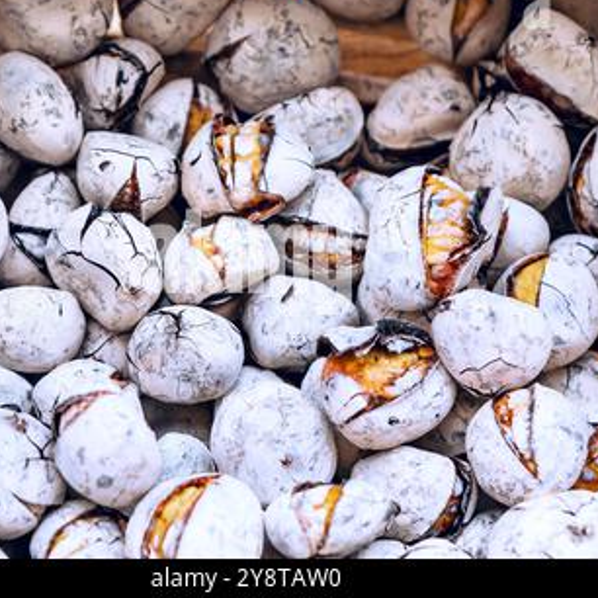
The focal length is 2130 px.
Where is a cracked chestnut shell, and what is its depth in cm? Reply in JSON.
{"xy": [427, 241], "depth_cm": 47.1}
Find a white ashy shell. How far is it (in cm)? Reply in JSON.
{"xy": [567, 528], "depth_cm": 43.7}
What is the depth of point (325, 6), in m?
0.534
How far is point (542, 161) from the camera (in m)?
0.499
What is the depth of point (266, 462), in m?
0.463
